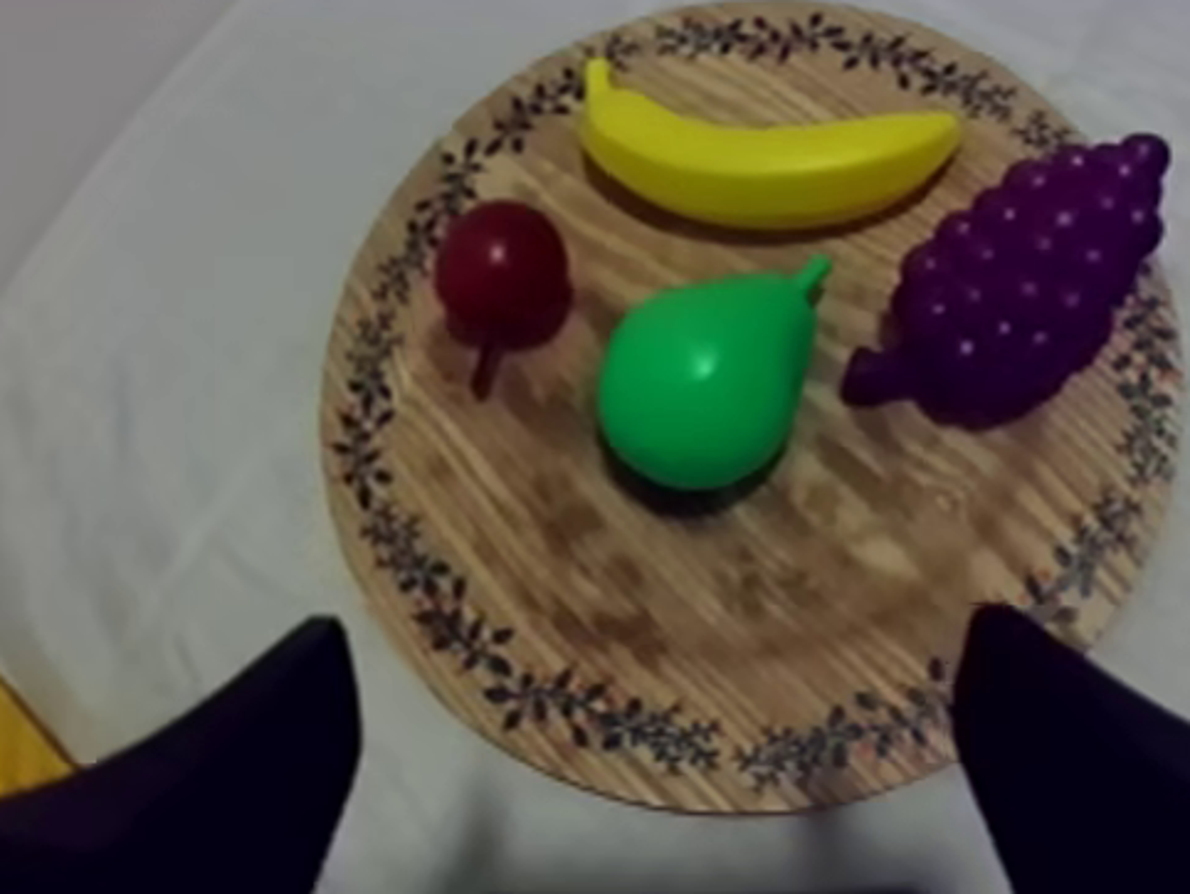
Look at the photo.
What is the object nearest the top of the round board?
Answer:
It is a yellow toy banana.
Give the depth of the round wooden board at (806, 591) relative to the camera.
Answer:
32.1 cm
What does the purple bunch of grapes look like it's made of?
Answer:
Shiny molded plastic
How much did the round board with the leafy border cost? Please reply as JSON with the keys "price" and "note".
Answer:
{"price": null, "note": "The photo doesn't show what the board cost, so I can't tell."}
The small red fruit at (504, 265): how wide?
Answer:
4.9 cm
